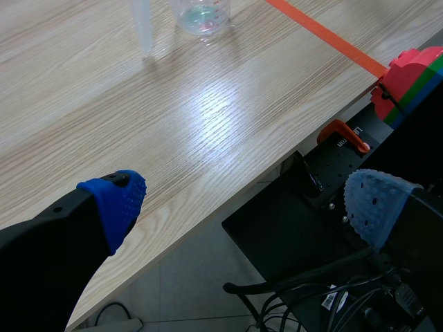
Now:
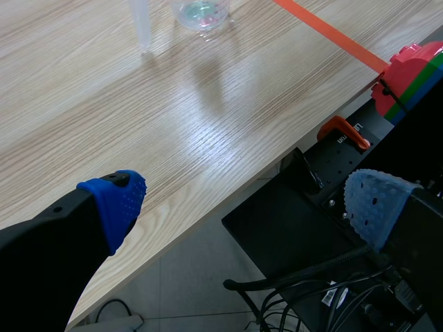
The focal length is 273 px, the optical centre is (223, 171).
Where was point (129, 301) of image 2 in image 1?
[129, 305]
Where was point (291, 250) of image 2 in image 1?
[291, 253]
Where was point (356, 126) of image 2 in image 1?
[356, 129]
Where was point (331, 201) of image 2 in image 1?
[331, 204]
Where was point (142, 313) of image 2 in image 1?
[142, 317]
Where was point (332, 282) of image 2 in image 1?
[332, 286]
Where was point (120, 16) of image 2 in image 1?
[122, 21]
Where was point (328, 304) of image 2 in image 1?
[328, 308]
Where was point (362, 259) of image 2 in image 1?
[362, 262]
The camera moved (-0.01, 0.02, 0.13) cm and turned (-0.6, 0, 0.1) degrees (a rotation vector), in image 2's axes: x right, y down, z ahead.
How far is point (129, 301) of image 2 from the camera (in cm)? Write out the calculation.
Same point in image 1: (129, 305)
Lens distortion: small
Without the rotation = (129, 305) rotated by (0.6, 0, -0.1) degrees = (130, 302)
Parallax in x = 130 - 129 = 1 px, too small to triangulate
Depth by eye: about 90.3 cm
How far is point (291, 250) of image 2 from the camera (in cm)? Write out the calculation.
Same point in image 1: (291, 253)
Lens distortion: small
Without the rotation = (291, 253) rotated by (0.6, 0, -0.1) degrees = (291, 250)
Parallax in x = 291 - 291 = 0 px, too small to triangulate
Depth by eye: about 46.6 cm
